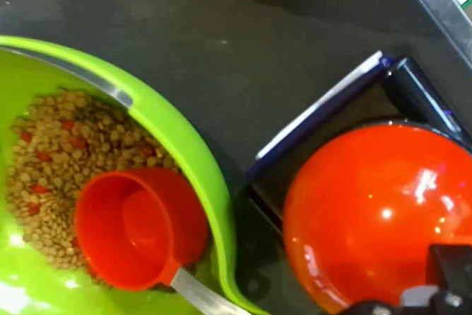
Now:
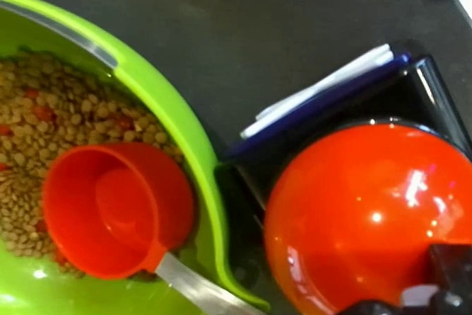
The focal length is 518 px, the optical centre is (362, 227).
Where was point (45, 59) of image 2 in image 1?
[79, 95]
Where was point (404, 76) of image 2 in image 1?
moved
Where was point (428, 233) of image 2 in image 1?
moved
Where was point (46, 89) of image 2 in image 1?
[80, 121]
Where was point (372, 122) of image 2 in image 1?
moved
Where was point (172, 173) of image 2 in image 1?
[187, 196]
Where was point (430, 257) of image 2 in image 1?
moved
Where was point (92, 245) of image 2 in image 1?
[119, 260]
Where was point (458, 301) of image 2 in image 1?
on the gripper
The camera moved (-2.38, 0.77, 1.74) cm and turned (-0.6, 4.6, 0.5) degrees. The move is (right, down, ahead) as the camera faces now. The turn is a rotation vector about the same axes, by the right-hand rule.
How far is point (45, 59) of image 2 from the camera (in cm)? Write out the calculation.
Match in image 1: (79, 95)
Lens distortion: small
With the camera's turn undone = (79, 95) rotated by (0.6, -4.6, -0.5) degrees = (20, 85)
Shift in y = 85 - 59 = 26 px
Pixels from centre = 85 - 227 = -142 px
Depth = (focal length * move down - pixels from centre * move ahead) / shift = (518 * 0.77 - (-142) * 1.74) / 26 = (398.86 - (-247.08)) / 26 = 645.94 / 26 = 24.8 cm
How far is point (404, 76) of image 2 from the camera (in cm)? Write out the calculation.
Match in image 1: it moved, so can't triangulate
Estimated depth ~ 20.4 cm
